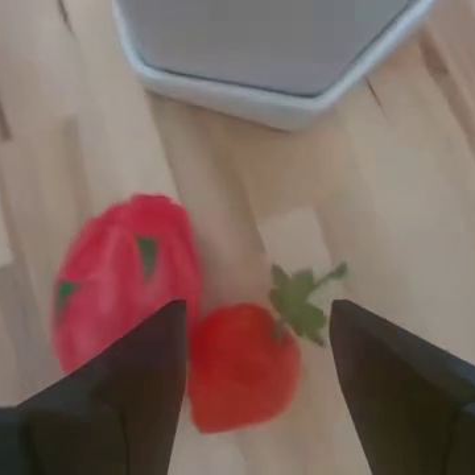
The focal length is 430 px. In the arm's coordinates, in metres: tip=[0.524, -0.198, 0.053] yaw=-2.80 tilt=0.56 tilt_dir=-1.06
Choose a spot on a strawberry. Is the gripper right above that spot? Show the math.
Strawberry: at (244, 347)
Going straight down, the gripper lands at: (267, 315)
Error right in the image ≈ -0.008 m
Error up in the image ≈ -0.010 m
Image right, in the arm's axes = (cos(yaw), sin(yaw)) = (cos(-2.80), sin(-2.80)) = (-0.942, -0.335)
Image up, in the arm's axes = (-sin(yaw), cos(yaw)) = (0.335, -0.942)
Move = error right * image right + error up * image up = -0.008 * (-0.942, -0.335) + (-0.010) * (0.335, -0.942) = (0.004, 0.012) m
New position = tip + move = (0.524, -0.198) + (0.004, 0.012) = (0.528, -0.186) m
Distance to move = sqrt(0.004^2 + 0.012^2) = 0.013 m
Lined up (within 0.02 m)? 0.013 < 0.02, so yes
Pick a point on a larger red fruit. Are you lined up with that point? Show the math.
Larger red fruit: at (129, 269)
Going straight down, the gripper lands at: (267, 315)
Error right in the image ≈ -0.040 m
Error up in the image ≈ 0.012 m
Image right, in the arm's axes = (cos(yaw), sin(yaw)) = (cos(-2.80), sin(-2.80)) = (-0.942, -0.335)
Image up, in the arm's axes = (-sin(yaw), cos(yaw)) = (0.335, -0.942)
Move = error right * image right + error up * image up = -0.040 * (-0.942, -0.335) + 0.012 * (0.335, -0.942) = (0.042, 0.002) m
New position = tip + move = (0.524, -0.198) + (0.042, 0.002) = (0.566, -0.196) m
Distance to move = sqrt(0.042^2 + 0.002^2) = 0.042 m
Lined up (within 0.02 m)? 0.042 >= 0.02, so no
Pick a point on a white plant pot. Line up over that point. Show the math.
White plant pot: at (259, 60)
Going straight down, the gripper lands at: (267, 315)
Error right in the image ≈ -0.002 m
Error up in the image ≈ 0.079 m
Image right, in the arm's axes = (cos(yaw), sin(yaw)) = (cos(-2.80), sin(-2.80)) = (-0.942, -0.335)
Image up, in the arm's axes = (-sin(yaw), cos(yaw)) = (0.335, -0.942)
Move = error right * image right + error up * image up = -0.002 * (-0.942, -0.335) + 0.079 * (0.335, -0.942) = (0.028, -0.074) m
New position = tip + move = (0.524, -0.198) + (0.028, -0.074) = (0.552, -0.272) m
Distance to move = sqrt(0.028^2 + (-0.074)^2) = 0.079 m
Lined up before the move (within 0.02 m)? 0.079 >= 0.02, so no
